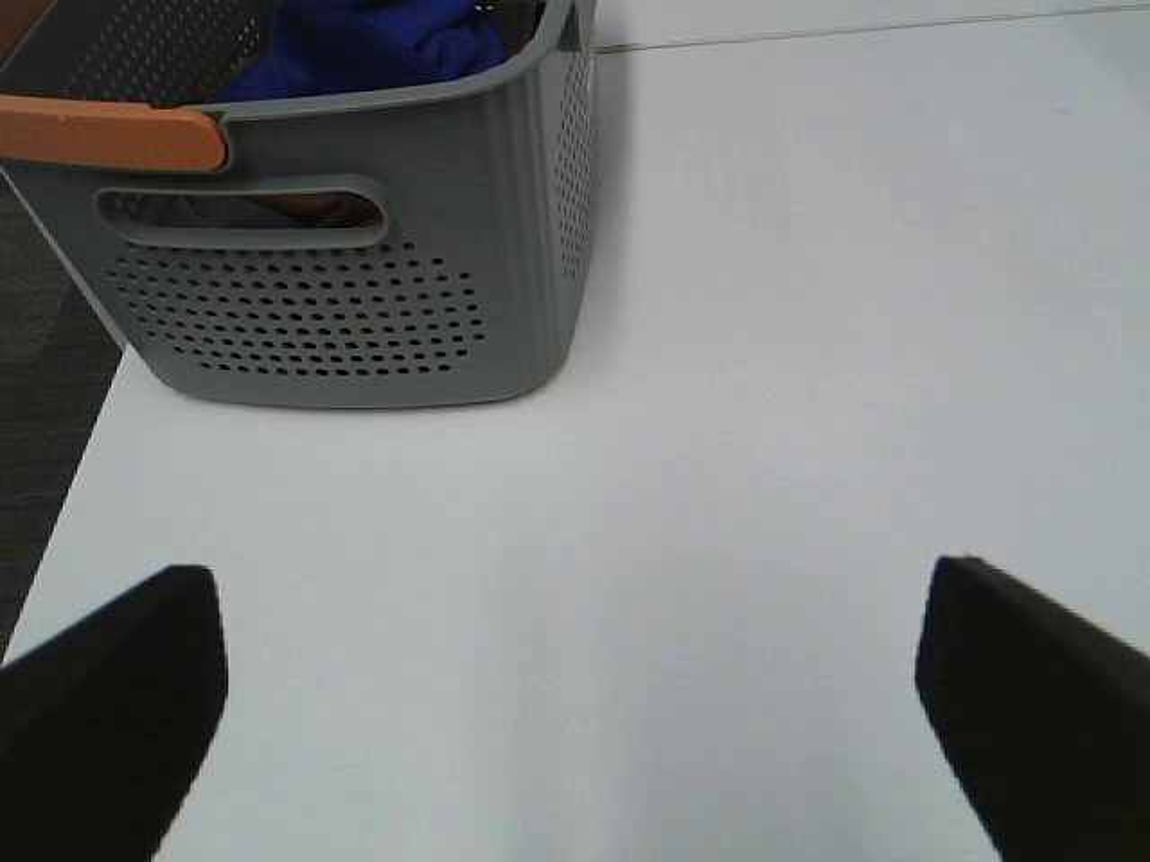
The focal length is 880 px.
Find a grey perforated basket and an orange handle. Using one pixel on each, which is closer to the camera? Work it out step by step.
Grey perforated basket: at (344, 315), depth ~ 42.3 cm
Orange handle: at (108, 131), depth ~ 33.1 cm
Depths: 33.1 < 42.3
Answer: orange handle
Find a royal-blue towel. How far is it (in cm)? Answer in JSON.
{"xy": [369, 43], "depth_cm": 49.0}
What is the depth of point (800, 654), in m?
0.376
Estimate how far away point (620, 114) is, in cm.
64.0
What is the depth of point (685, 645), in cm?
38.2
